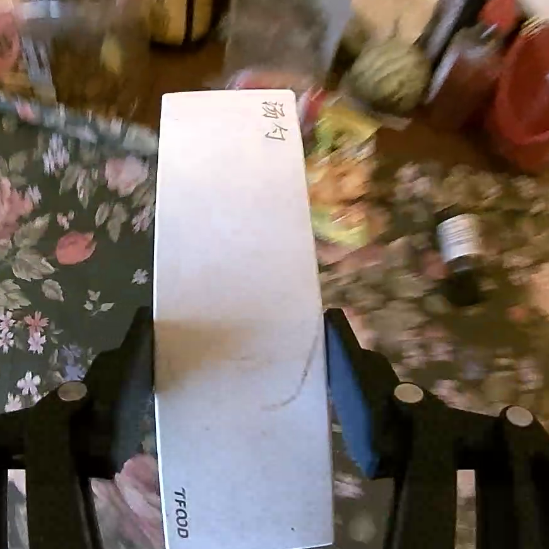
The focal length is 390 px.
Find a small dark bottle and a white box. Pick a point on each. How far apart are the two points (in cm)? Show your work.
Small dark bottle: at (456, 228), depth ≈ 25.8 cm
White box: at (239, 368), depth ≈ 10.1 cm
Gap in the image plane ≈ 16.5 cm
Depth gap = 25.8 - 10.1 = 15.7 cm
Straight-line distance = √(gap in the image plane² + depth gap²) = √(16.5² + 15.7²) = 22.8 cm
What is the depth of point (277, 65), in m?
0.305
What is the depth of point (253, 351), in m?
0.103
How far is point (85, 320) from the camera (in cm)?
21.5
